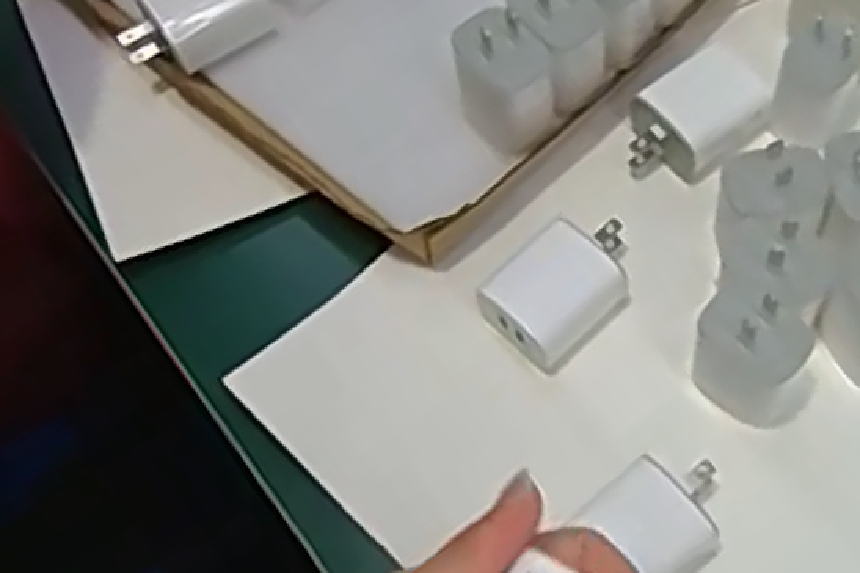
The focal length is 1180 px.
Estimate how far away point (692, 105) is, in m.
0.498
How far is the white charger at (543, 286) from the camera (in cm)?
47.8
